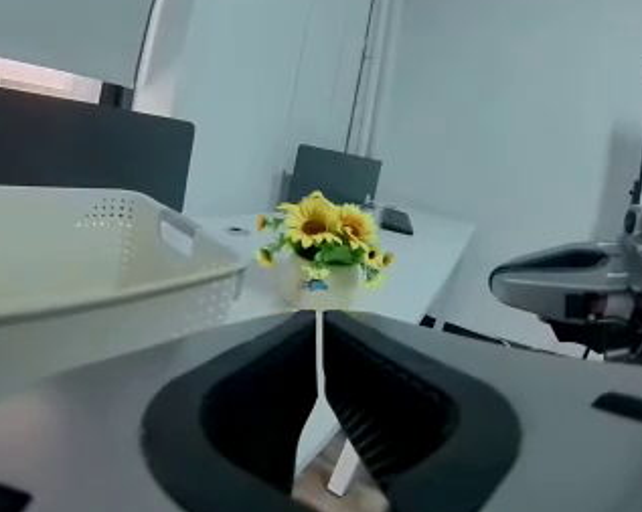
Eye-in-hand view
The range from the camera to the flowers at (323, 237) is 421 millimeters.
The depth at the surface at (134, 43) is 638 millimeters.
Measured from the camera, the surface at (189, 290) is 210 millimeters away.
Measured from the camera, the surface at (314, 41) is 1007 millimeters away.
Comparing how far the surface at (268, 231) and the surface at (71, 340) are from the camera, the farther is the surface at (268, 231).
The surface at (333, 83) lies at roughly 1233 millimeters from the camera.
